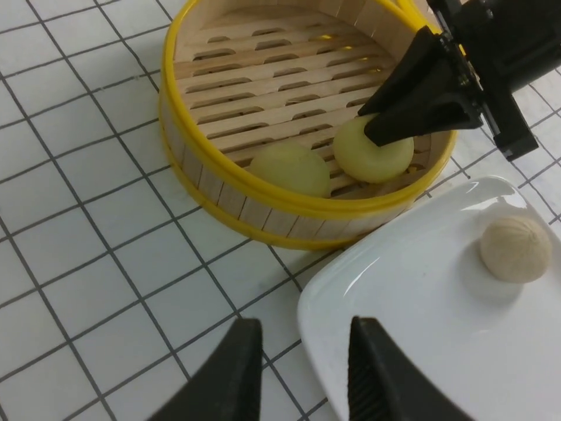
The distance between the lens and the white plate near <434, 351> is 36.6 cm.
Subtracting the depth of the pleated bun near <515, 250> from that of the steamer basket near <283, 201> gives -6.0 cm.
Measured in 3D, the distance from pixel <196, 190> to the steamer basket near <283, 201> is 7.6 cm.
